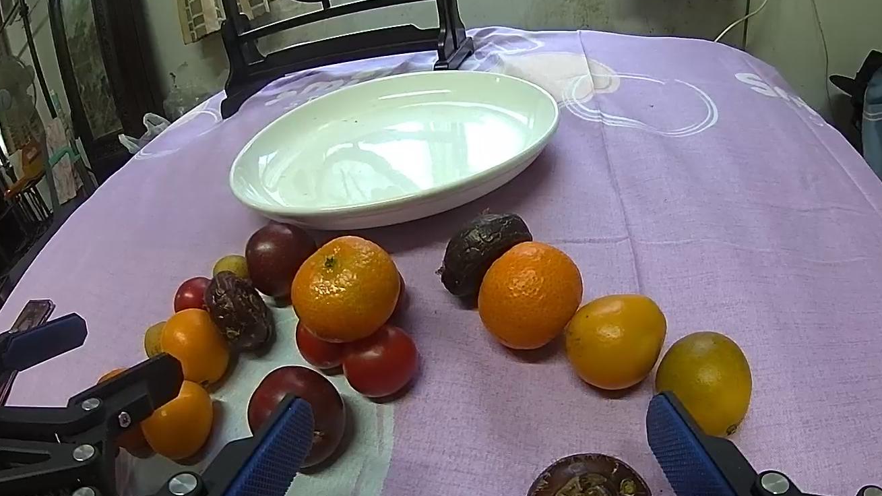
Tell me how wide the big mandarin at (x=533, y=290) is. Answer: About 4.4 centimetres across.
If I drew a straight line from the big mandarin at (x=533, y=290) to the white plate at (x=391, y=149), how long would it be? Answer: Around 21.6 centimetres, point to point.
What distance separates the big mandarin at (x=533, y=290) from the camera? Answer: The depth is 15.7 centimetres.
